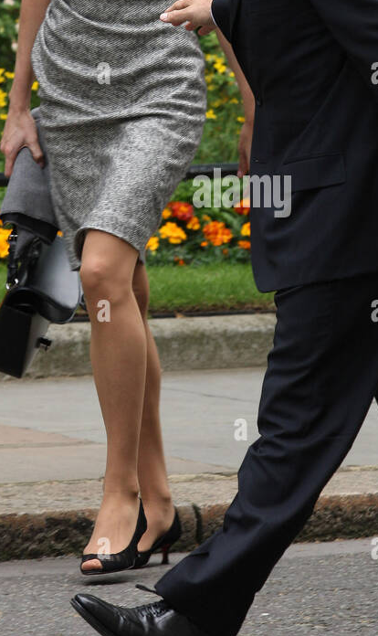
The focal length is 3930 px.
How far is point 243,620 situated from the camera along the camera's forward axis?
7932 mm

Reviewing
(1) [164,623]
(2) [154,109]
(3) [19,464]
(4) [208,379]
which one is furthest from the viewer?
(4) [208,379]

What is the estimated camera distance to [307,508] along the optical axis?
25.1 ft

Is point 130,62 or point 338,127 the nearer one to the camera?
point 338,127

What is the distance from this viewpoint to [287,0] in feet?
25.5

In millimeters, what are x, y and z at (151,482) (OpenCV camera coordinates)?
(-99, 429, 10303)

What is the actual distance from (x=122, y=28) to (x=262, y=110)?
205cm

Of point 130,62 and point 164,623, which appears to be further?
point 130,62

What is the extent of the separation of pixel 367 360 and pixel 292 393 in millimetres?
171

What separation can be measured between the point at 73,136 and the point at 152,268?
8.19m

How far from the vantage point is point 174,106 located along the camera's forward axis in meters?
9.98

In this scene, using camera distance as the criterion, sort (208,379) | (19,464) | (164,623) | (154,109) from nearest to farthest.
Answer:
1. (164,623)
2. (154,109)
3. (19,464)
4. (208,379)

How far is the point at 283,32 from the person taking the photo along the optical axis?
7808 mm

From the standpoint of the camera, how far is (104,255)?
965cm

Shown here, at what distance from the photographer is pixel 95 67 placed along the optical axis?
999 cm

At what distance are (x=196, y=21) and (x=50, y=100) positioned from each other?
1.96m

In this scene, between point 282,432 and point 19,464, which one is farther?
point 19,464

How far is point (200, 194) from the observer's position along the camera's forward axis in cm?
1746

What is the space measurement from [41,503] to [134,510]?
106 centimetres

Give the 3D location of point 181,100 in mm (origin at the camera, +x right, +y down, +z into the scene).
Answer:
(-20, -555, 10007)

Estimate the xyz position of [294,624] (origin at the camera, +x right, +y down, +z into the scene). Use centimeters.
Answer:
(25, 72, 927)

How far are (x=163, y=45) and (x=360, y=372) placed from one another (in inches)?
95.4

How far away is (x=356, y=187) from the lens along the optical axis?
7.67 meters
